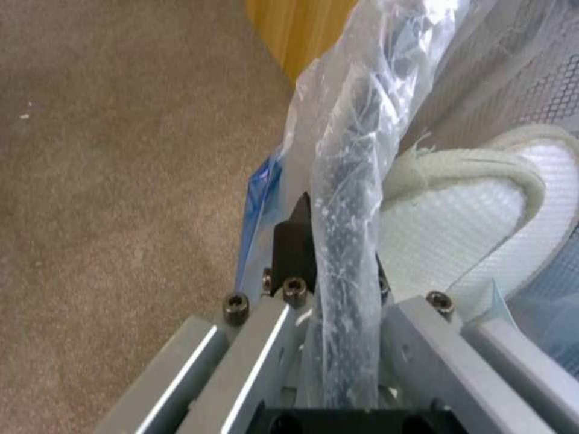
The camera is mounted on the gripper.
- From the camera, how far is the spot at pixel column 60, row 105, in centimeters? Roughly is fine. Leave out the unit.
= 52
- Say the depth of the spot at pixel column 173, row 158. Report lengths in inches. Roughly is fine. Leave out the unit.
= 21
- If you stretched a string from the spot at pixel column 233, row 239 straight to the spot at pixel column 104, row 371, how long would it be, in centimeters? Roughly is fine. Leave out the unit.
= 22
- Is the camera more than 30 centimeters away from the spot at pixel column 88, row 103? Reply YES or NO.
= YES
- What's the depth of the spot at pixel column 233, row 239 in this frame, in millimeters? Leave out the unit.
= 489
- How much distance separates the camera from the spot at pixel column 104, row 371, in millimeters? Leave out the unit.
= 372
